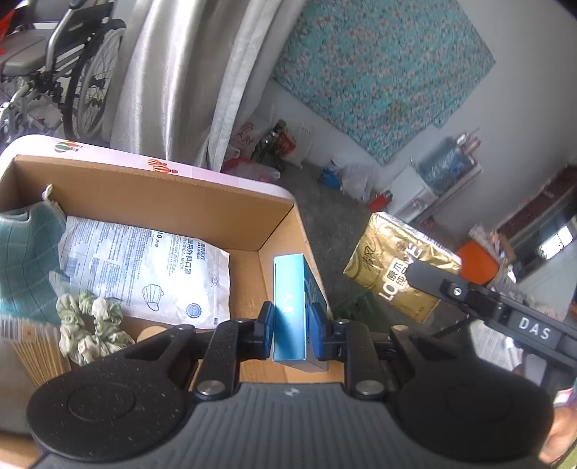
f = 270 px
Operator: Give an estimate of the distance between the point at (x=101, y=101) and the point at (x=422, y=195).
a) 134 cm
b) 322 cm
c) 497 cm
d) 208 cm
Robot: d
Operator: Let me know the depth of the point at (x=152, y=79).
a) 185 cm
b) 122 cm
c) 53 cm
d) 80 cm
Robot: c
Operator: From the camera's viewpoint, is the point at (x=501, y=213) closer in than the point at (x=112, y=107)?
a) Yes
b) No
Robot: b
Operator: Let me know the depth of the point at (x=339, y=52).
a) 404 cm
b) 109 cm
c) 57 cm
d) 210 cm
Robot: b
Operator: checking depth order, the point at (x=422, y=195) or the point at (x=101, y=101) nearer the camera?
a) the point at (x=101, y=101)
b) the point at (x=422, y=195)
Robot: a
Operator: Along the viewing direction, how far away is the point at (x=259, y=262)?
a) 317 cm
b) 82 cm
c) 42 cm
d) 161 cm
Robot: c
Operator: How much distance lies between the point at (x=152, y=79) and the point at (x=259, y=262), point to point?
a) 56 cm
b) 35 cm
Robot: a
